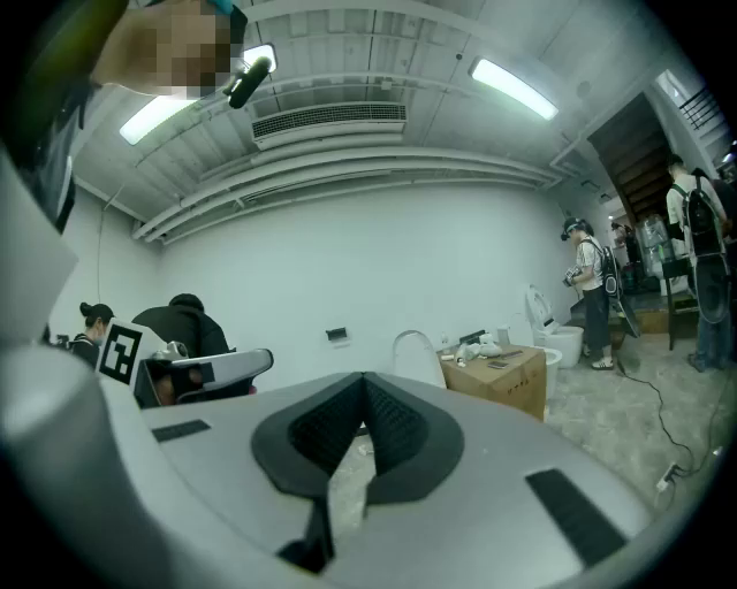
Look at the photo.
- Pick the nearer of point <404, 356> and point <294, 222>.
- point <404, 356>
- Range to point <325, 260>? Roughly is fine.
- 1.6 m
- Work out how far point <377, 213> is from the camera's viewpoint. Roughly is fine.
- 1.7 m
- the depth at point <437, 143>? Roughly is fine.
- 1.6 m
